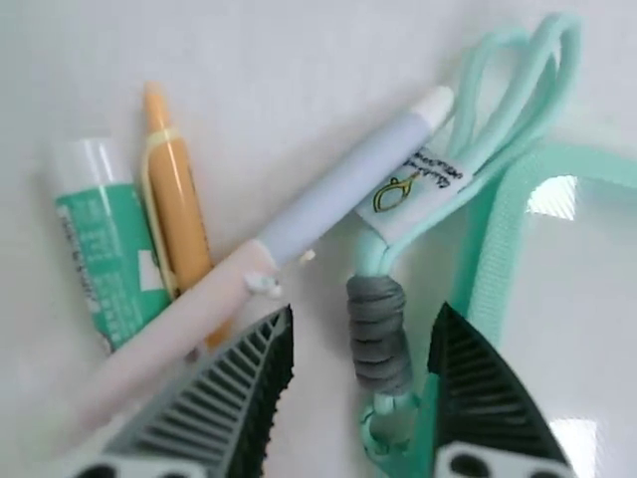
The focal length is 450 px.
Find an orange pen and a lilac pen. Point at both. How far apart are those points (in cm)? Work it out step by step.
Orange pen: pixel (177, 210), depth ≈ 12.4 cm
Lilac pen: pixel (339, 195), depth ≈ 12.4 cm
Difference in the image plane ≈ 4.5 cm
Depth difference = 12.4 - 12.4 = 0.0 cm
Distance = √(difference in the image plane² + depth difference²) = √(4.5² + 0.0²) = 4.5 cm
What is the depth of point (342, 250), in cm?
14.4
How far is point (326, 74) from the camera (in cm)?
14.2
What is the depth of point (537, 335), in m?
0.153
